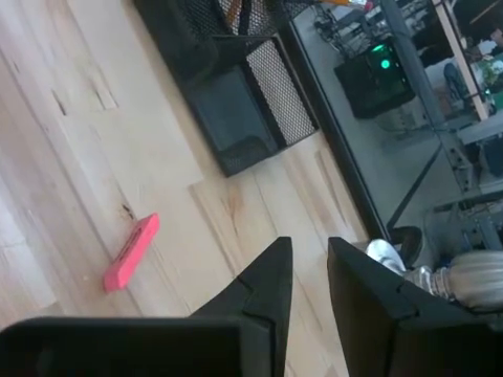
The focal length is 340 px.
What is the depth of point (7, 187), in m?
0.17
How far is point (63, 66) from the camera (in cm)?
21.6
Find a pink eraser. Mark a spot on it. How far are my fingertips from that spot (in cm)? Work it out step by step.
Where the fingertips would meet: pixel (310, 247), depth: about 10.9 cm
Pink eraser: pixel (119, 272), depth: about 18.6 cm
Forward = object depth - fingertip depth = 18.6 - 10.9 = 7.7 cm
Right of the fingertips: about -9.7 cm
Down from the fingertips: about 2.7 cm
Total distance = sqrt(forward^2 + right^2 + down^2) = sqrt(7.7^2 + (-9.7)^2 + 2.7^2) = 12.7 cm
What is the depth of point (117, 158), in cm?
22.6
